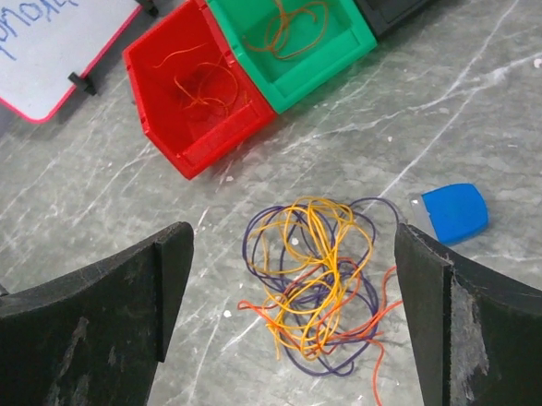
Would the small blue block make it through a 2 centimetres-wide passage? Nope
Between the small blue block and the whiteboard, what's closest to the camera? The small blue block
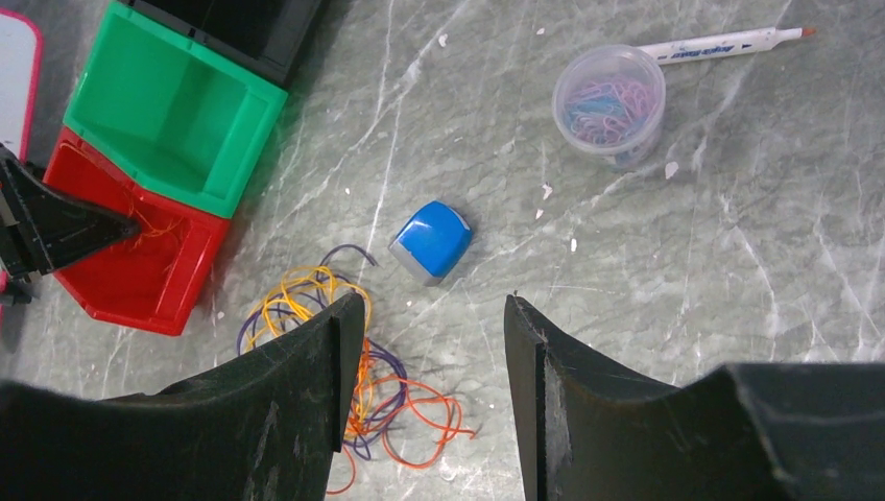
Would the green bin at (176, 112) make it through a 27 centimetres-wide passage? Yep
